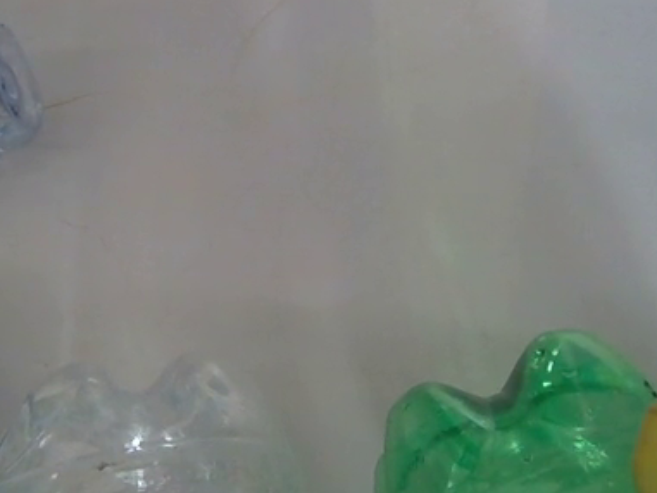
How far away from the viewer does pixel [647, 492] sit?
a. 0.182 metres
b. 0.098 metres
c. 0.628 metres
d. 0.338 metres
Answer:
b. 0.098 metres
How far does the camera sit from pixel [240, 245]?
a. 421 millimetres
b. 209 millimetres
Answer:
b. 209 millimetres
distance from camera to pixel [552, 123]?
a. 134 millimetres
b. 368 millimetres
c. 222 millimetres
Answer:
c. 222 millimetres
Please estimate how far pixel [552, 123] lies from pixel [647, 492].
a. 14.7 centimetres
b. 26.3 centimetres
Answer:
a. 14.7 centimetres
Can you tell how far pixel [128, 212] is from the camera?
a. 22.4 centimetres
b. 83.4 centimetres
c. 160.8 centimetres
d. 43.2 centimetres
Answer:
a. 22.4 centimetres
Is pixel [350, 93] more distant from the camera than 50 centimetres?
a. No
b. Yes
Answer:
a. No
